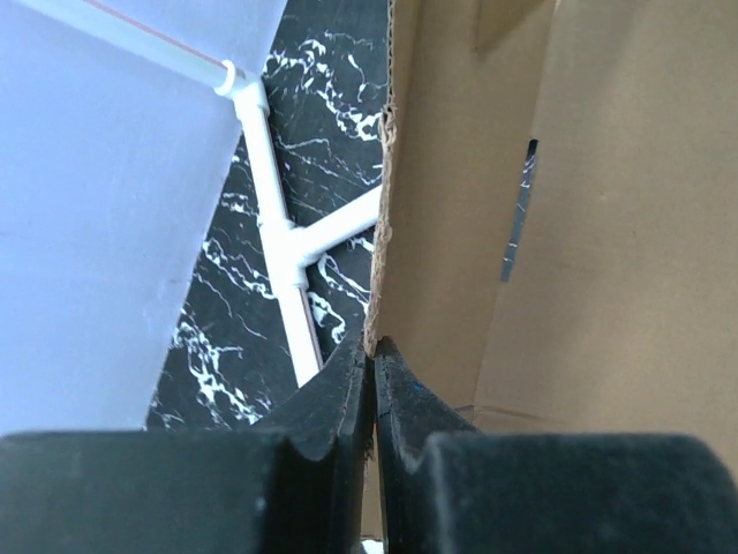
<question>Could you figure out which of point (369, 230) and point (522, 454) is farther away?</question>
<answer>Point (369, 230) lies farther out.</answer>
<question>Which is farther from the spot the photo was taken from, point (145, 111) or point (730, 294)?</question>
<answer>Point (145, 111) is further away.</answer>
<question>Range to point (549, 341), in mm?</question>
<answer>Maybe 241 mm.</answer>
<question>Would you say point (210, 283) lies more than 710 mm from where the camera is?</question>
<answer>no</answer>
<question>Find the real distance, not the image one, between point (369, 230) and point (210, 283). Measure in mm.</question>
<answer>It comes to 229 mm.</answer>
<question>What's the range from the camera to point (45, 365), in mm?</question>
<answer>I'd estimate 520 mm.</answer>
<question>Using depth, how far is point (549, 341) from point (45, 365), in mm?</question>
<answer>Estimated: 512 mm.</answer>
